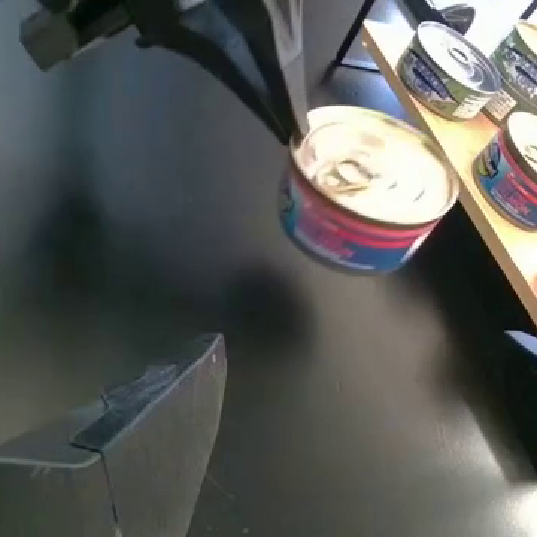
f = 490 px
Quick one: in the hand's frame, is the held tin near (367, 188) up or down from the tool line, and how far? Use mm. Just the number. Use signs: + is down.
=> -12
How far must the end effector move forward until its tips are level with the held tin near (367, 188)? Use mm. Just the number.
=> 128
